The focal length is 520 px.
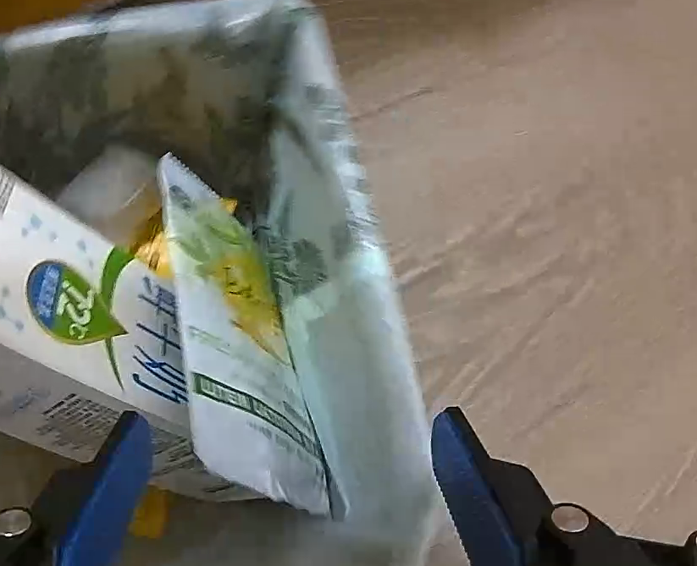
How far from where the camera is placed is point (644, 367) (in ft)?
1.305

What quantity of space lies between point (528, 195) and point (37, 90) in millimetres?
369

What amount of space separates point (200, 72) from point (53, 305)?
12.9 cm

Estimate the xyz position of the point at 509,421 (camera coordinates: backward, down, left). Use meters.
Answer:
(-0.366, 0.102, -0.121)

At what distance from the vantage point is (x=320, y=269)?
21.6 centimetres

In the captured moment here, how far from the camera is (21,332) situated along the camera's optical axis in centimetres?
14.2

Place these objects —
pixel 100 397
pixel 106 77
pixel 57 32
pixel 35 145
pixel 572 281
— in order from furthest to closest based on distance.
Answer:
1. pixel 572 281
2. pixel 35 145
3. pixel 106 77
4. pixel 57 32
5. pixel 100 397

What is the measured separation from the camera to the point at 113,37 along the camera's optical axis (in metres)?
0.191

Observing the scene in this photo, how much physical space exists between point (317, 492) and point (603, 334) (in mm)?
294

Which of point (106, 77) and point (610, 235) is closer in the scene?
point (106, 77)

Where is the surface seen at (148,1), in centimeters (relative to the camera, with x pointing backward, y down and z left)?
(-40.3, -26.1, 17.7)

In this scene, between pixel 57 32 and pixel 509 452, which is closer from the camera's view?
pixel 57 32

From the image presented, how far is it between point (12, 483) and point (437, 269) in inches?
12.39

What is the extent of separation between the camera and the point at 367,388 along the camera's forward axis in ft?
0.618

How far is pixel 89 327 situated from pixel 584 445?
1.195ft

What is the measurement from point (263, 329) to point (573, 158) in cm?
34.7

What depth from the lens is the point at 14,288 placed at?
14.6cm

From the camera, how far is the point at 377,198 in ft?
1.292

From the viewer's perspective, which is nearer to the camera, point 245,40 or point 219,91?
point 245,40

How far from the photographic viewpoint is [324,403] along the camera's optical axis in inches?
9.31

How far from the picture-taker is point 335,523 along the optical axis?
0.225 metres

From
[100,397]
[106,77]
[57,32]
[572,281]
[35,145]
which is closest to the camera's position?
[100,397]

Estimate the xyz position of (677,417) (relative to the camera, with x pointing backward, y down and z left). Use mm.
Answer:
(-392, 119, -301)
